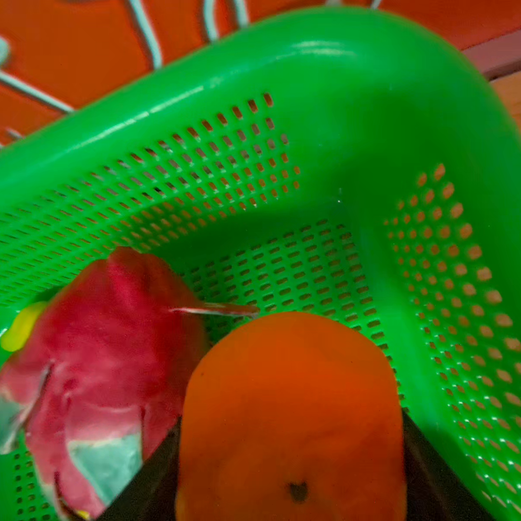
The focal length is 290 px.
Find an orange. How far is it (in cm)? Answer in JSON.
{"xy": [293, 406], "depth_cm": 7.6}
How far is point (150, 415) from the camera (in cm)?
11.9
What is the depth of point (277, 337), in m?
0.083
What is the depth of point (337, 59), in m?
0.109
